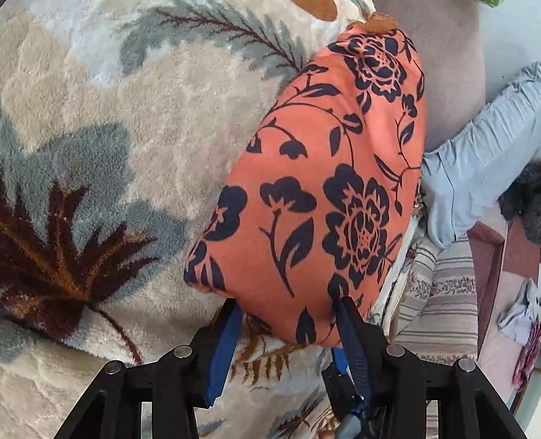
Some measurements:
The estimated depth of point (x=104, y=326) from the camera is 8.6 cm.
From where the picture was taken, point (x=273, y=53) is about 13.7 cm away.
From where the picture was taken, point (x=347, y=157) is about 12.3 cm away.
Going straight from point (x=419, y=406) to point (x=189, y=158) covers 12.9 cm.
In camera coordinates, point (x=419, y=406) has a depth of 4.6 cm.
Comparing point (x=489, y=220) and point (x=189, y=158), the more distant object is point (x=489, y=220).
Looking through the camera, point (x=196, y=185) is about 11.6 cm away.
